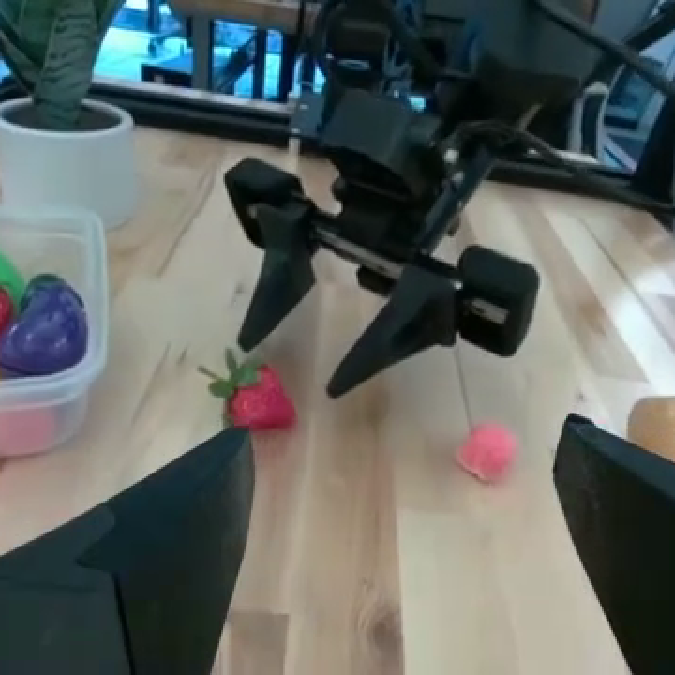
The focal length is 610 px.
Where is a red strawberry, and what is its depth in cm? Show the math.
Position in the image: (261, 411)
Edge pixels: (227, 351), (267, 427)
Size in pixels = √((267 − 227)² + (427 − 351)²) = 86 px
Real size ≈ 4.5 cm
Depth = focal length × real size ÷ size in pixels = 610 × 4.5 ÷ 86 = 31.9 cm
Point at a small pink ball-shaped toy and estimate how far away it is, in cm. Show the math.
Position in the image: (492, 447)
Edge pixels: (475, 474), (503, 428)
Size in pixels = √((503 − 475)² + (474 − 428)²) = 54 px
Real size ≈ 2.7 cm
Depth = focal length × real size ÷ size in pixels = 610 × 2.7 ÷ 54 = 30.5 cm
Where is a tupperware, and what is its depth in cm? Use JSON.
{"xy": [8, 419], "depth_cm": 24.6}
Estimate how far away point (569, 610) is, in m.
0.253
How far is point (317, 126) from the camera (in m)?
0.682
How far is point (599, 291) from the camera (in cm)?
51.1
